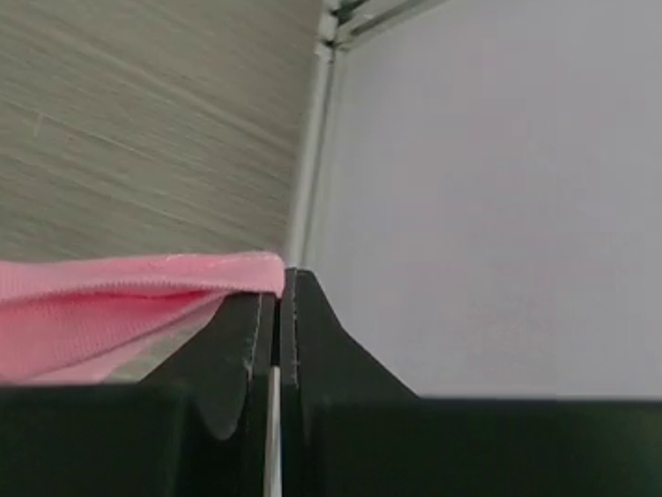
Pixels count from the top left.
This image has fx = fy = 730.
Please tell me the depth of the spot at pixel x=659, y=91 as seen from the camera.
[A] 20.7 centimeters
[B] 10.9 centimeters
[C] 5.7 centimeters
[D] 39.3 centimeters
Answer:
D
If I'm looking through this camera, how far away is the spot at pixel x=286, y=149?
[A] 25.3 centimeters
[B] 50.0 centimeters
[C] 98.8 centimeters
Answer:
B
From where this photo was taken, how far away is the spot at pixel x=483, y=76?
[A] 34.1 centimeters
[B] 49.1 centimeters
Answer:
B
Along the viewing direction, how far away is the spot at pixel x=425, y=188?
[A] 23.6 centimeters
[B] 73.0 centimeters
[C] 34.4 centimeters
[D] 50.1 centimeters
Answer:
D
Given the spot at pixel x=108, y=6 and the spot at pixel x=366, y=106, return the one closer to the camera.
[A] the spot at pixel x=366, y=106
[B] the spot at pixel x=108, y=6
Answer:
B
